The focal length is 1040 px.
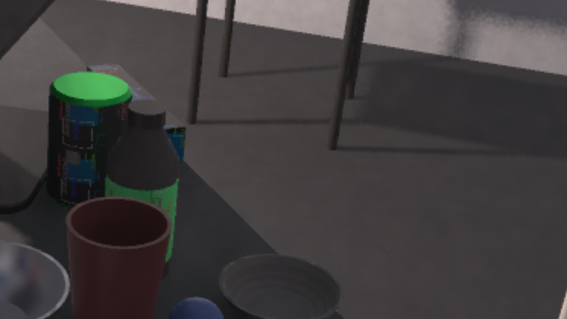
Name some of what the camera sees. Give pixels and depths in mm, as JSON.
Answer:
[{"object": "can", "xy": [82, 134], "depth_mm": 899}]

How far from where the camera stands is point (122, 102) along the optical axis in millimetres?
905

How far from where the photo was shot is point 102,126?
901 millimetres

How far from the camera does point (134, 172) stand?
31.32 inches

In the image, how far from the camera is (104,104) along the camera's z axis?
893 mm

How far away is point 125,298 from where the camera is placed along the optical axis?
68.5cm
